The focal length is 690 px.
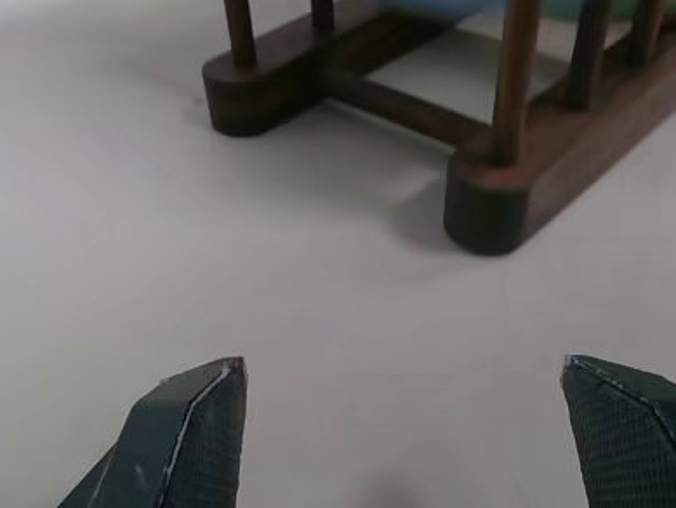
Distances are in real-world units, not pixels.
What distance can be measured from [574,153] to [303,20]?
0.384ft

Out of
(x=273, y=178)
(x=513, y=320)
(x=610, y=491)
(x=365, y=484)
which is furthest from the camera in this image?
(x=273, y=178)

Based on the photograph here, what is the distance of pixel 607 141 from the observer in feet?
0.658

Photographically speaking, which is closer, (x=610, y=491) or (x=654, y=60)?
(x=610, y=491)

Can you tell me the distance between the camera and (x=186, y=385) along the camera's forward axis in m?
0.085

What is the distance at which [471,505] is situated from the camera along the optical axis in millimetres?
123

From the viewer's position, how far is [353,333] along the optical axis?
0.533ft

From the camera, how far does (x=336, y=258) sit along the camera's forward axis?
0.185 m

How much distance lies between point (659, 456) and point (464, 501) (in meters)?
0.059

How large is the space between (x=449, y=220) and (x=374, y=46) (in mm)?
102

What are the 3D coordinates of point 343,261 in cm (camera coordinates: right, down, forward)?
(0.1, 0.2, 18.3)

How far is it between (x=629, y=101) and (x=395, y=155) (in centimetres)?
7.1

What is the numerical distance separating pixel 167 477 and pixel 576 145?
0.499 ft

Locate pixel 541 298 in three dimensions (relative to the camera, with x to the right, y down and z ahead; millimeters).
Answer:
(51, 11, 171)

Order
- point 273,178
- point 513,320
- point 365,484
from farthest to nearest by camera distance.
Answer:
point 273,178 → point 513,320 → point 365,484

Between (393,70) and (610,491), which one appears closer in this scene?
(610,491)

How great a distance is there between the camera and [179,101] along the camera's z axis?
25.8cm

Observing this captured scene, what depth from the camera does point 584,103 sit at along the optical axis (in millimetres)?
196

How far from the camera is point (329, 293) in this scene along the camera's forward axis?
0.570ft

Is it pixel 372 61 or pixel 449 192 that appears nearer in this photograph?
pixel 449 192

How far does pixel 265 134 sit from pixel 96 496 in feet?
0.598

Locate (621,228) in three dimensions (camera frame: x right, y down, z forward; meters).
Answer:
(0.079, -0.007, 0.192)

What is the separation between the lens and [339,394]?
14.6 centimetres
